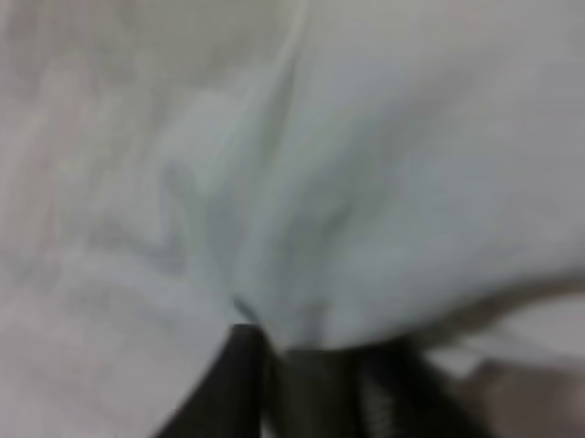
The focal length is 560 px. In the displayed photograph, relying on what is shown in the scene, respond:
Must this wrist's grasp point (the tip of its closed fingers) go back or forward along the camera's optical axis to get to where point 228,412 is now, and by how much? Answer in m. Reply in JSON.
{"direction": "back", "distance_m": 0.031}

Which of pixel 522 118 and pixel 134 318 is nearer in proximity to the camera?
pixel 522 118

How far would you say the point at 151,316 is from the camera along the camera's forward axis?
0.570ft

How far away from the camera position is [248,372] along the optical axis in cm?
10.0

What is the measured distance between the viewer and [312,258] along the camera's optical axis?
0.152m

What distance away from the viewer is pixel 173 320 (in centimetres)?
17.2

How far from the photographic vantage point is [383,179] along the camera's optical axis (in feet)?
0.470

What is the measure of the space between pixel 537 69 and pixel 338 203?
0.056 metres

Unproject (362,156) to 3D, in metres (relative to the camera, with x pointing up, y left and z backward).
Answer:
(0.016, -0.018, -0.144)

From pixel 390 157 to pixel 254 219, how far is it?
0.044 metres

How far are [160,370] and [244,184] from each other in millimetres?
62

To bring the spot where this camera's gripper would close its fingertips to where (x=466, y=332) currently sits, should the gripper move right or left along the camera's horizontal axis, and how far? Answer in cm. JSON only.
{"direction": "right", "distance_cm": 3.9}

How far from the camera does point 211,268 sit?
16.8 cm

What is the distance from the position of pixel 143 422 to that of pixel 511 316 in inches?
4.44

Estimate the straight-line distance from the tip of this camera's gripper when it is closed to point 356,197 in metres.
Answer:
0.046

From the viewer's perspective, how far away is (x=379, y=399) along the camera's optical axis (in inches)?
4.15

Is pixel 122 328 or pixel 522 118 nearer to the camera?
pixel 522 118

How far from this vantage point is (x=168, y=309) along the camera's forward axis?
0.173m

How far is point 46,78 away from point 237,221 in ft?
0.263

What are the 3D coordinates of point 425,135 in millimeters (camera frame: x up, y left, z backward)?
(21, -32, -138)

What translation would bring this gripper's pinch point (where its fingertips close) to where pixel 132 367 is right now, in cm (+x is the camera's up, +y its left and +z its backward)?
(-1.6, 5.2, -5.2)

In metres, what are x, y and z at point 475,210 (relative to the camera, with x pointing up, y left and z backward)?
(0.002, -0.043, -0.133)

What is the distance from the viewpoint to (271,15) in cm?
14.9

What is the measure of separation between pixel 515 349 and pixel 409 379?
0.145 ft

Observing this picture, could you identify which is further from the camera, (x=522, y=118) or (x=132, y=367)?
(x=132, y=367)
